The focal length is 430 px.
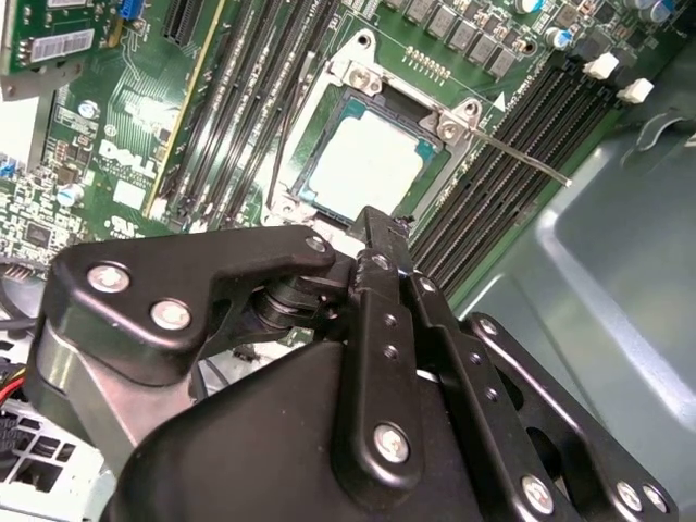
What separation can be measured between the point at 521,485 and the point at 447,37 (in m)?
0.17

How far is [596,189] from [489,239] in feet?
0.18

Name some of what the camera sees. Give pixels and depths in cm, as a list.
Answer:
- thin locking lever (527, 160): 20.3 cm

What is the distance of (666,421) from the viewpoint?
130mm

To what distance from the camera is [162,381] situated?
67 millimetres

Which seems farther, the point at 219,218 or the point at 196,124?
the point at 219,218

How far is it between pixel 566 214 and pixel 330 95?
0.13 metres

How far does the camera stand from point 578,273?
187 mm

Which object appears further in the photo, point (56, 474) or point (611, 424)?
point (56, 474)

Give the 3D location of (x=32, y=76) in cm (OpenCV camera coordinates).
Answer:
(-9.8, -5.7, 13.3)

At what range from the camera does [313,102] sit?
189 millimetres

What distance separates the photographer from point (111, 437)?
62 mm

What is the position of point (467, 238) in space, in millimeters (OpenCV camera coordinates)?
(63, -10, 224)

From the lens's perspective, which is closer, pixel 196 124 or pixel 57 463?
pixel 196 124

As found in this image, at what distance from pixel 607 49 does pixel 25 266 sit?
300mm

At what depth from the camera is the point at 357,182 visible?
20.1cm

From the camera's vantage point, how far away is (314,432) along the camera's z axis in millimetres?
66

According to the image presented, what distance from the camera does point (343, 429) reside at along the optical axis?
0.07 metres
